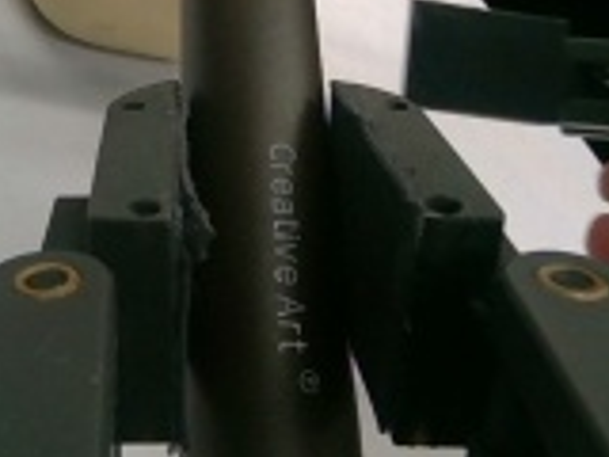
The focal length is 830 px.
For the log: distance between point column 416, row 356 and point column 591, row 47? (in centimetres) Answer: 13.4
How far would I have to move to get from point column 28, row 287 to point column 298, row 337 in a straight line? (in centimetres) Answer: 2.9
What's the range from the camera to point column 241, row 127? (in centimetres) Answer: 9.1
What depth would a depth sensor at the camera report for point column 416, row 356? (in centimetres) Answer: 7.9
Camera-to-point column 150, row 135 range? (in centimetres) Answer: 8.5
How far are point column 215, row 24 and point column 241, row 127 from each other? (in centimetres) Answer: 1.4
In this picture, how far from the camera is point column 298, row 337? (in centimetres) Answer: 8.5
